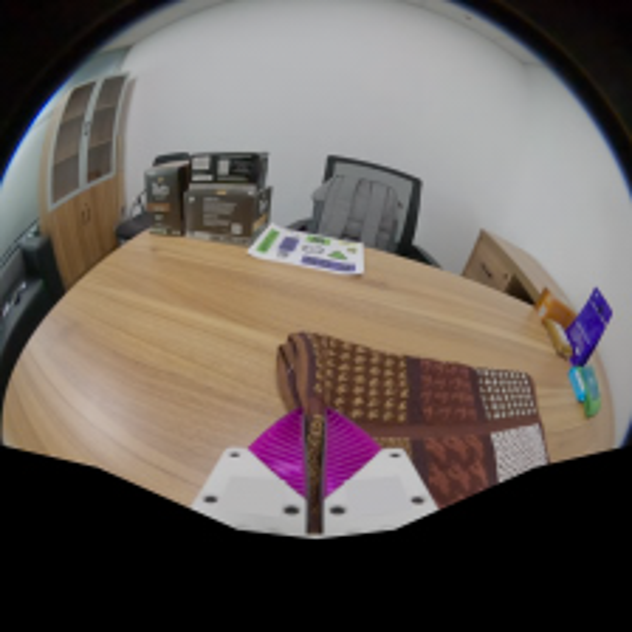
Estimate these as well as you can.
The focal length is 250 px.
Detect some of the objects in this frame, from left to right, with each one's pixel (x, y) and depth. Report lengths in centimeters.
1. black mesh office chair: [139, 221]; 125.9 cm
2. black cardboard box: [165, 187]; 34.4 cm
3. black cardboard box: [207, 167]; 32.8 cm
4. black cardboard box: [238, 215]; 37.7 cm
5. printed paper sheet: [275, 244]; 43.5 cm
6. gray backpack: [348, 207]; 79.5 cm
7. black mesh office chair: [407, 187]; 87.6 cm
8. wooden drawer cabinet: [486, 266]; 96.9 cm
9. wooden cabinet: [503, 266]; 82.2 cm

